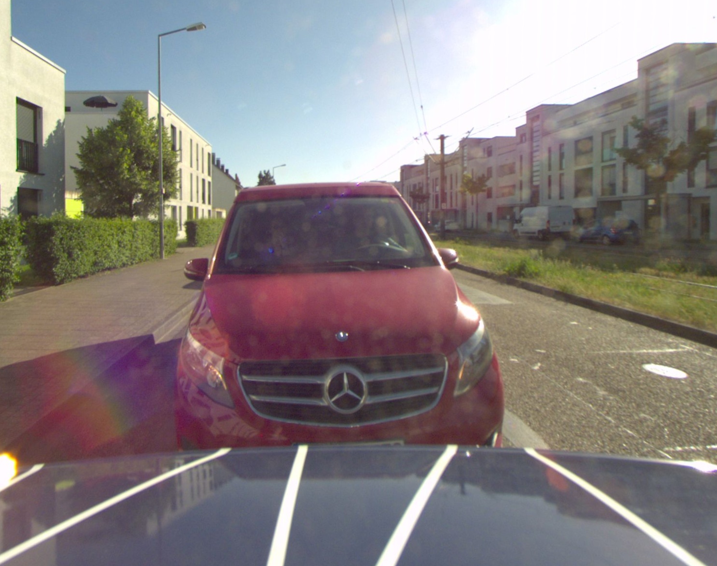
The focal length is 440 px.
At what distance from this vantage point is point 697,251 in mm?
23062

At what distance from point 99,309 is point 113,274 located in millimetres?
4928

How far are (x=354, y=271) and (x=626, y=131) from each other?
39.5 metres

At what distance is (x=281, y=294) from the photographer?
2.88 m

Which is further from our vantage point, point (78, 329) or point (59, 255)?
point (59, 255)

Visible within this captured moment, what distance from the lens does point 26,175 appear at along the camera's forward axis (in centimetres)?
1265

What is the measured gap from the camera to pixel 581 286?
9.62 m

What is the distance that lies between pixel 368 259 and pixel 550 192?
46.9 m

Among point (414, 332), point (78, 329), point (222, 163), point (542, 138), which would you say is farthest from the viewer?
point (222, 163)

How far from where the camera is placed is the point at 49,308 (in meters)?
7.30

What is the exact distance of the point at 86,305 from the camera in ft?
25.5

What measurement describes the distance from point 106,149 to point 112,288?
26.5 feet

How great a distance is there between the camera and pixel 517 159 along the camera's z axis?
5459cm

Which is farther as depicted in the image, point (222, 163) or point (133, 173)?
point (222, 163)

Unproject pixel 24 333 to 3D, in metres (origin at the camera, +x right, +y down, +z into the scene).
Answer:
(-4.72, 0.73, 5.78)

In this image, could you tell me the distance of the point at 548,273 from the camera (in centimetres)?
1054

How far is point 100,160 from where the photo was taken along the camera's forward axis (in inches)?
574

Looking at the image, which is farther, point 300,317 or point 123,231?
point 123,231

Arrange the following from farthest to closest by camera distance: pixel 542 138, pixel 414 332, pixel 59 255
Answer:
pixel 542 138
pixel 59 255
pixel 414 332

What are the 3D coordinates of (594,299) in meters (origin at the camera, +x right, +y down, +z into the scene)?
(3.80, 0.22, 7.96)

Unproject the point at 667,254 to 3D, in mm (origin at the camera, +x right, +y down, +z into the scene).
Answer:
(13198, -1410, 21096)

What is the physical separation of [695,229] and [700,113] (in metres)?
7.66

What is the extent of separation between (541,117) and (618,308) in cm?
4488
